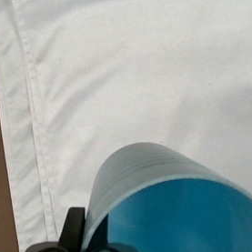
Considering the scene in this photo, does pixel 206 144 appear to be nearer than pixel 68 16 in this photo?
No

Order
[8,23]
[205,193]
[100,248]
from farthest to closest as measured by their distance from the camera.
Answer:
1. [8,23]
2. [205,193]
3. [100,248]

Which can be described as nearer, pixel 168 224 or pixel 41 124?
pixel 168 224

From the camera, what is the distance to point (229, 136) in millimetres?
502

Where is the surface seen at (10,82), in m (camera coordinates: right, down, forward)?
(-0.151, -0.057, 0.450)

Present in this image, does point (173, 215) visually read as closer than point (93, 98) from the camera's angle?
Yes

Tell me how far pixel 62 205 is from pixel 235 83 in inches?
11.45

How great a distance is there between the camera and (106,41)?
0.457 m

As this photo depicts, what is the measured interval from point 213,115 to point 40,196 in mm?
261

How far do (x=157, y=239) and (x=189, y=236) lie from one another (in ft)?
0.064

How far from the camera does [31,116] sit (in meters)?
0.461

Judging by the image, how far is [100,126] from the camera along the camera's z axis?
1.561ft

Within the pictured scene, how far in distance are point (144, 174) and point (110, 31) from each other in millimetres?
346

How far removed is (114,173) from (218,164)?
36.8 centimetres

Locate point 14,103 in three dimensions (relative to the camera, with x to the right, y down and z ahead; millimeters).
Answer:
(-146, -30, 456)

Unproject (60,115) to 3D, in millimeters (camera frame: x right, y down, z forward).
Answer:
(-87, -15, 466)

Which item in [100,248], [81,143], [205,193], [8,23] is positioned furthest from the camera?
[81,143]

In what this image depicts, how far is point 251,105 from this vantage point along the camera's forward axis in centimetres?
49.8

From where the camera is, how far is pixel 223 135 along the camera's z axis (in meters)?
0.500

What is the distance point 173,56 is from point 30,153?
0.758 feet

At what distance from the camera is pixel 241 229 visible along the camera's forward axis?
0.168m

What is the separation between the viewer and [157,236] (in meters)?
0.211

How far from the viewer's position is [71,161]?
479 millimetres
